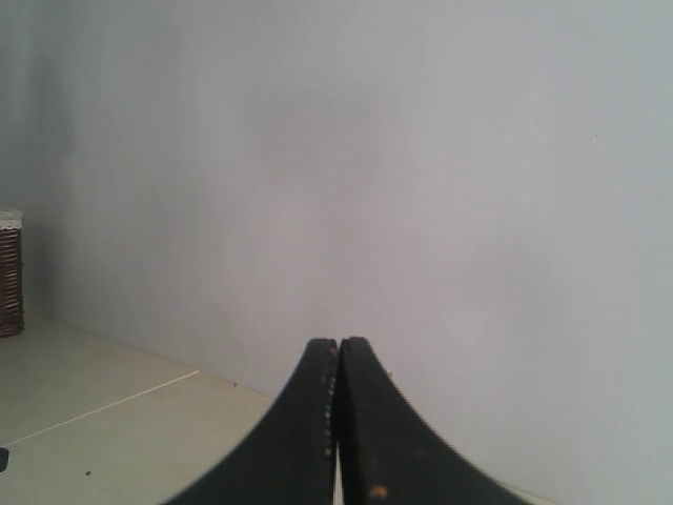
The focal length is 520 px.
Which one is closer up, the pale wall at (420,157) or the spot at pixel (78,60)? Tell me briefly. The pale wall at (420,157) is nearer the lens.
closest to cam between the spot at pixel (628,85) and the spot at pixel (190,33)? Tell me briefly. The spot at pixel (628,85) is in front.
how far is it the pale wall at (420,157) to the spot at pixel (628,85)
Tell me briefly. Roughly 28.2 centimeters.
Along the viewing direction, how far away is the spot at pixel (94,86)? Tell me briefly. That's 119.6 centimeters.
